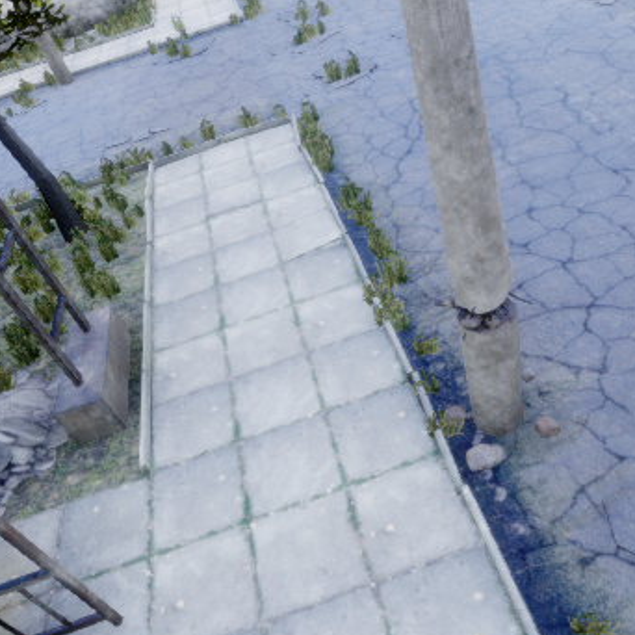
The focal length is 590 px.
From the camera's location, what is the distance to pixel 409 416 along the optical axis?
20.3ft

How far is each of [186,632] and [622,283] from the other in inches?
231

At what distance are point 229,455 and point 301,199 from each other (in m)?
5.08

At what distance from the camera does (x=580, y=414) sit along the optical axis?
5.66m

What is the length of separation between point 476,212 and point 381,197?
208 inches

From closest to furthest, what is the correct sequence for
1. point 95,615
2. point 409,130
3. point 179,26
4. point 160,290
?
point 95,615, point 160,290, point 409,130, point 179,26

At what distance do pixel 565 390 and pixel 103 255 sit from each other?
7546mm

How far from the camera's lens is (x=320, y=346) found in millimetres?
7349

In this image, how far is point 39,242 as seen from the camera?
37.6ft

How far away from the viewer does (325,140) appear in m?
11.4

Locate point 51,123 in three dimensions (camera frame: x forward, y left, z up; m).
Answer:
(16.59, 7.19, 5.27)

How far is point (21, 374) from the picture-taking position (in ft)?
28.0

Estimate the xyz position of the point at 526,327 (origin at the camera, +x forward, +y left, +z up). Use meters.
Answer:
(6.67, -2.40, -0.12)

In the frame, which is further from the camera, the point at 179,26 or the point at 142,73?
the point at 179,26

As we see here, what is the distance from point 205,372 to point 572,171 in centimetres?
604

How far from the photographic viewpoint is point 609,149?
29.0 feet

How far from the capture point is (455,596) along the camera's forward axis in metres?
4.76

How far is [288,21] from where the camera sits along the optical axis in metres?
18.1

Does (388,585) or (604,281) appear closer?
(388,585)

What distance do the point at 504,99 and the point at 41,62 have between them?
59.2ft

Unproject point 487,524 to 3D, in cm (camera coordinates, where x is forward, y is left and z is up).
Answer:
(500, -146, -177)

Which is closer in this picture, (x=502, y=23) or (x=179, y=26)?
(x=502, y=23)

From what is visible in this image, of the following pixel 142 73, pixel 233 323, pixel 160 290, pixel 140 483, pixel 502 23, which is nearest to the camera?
pixel 140 483
